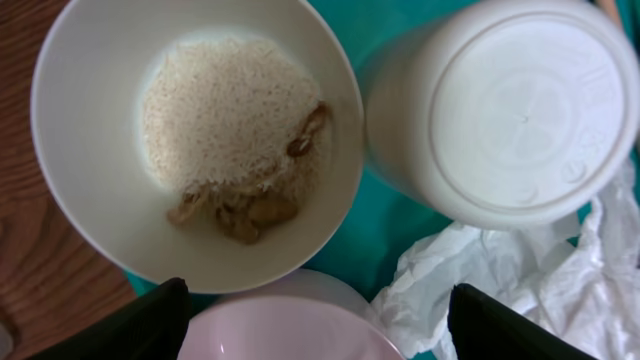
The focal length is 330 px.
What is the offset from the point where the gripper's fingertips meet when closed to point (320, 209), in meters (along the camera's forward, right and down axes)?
(0.044, 0.001, -0.022)

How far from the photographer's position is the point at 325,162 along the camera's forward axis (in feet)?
0.486

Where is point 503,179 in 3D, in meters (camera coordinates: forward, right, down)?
(0.076, 0.043, 0.000)

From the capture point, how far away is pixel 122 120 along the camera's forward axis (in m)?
0.143

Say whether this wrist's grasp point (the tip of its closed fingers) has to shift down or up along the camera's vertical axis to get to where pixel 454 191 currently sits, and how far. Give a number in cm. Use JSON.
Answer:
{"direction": "up", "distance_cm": 3.1}

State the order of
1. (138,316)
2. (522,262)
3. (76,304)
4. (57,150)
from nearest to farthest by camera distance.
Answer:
(138,316) → (57,150) → (522,262) → (76,304)

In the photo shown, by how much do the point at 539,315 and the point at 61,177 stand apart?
202 millimetres

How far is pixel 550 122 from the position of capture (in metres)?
0.073

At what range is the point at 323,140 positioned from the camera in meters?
0.147

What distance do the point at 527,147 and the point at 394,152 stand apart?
0.102 ft

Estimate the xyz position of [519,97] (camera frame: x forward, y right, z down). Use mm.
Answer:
(72, 44, -19)

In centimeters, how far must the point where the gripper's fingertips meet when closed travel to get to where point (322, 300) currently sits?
3.5

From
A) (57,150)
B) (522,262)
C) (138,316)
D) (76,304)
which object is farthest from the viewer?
(76,304)

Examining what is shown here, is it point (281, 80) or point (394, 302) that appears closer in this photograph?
point (281, 80)

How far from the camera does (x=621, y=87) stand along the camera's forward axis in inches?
2.86

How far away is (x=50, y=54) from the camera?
108 mm

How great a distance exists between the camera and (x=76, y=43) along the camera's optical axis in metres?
0.111

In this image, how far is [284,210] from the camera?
0.150 meters

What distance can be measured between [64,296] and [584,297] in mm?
260

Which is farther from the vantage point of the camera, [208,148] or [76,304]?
[76,304]

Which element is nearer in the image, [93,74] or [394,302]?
[93,74]

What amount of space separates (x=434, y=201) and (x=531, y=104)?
0.100ft

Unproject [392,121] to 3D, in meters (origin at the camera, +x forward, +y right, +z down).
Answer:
(0.086, 0.019, -0.016)

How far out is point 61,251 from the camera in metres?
0.181

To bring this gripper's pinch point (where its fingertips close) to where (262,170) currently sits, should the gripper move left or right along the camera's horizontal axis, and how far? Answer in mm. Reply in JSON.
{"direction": "left", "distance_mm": 26}

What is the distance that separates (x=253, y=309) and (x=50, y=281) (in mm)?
140

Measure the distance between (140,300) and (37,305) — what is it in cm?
17.4
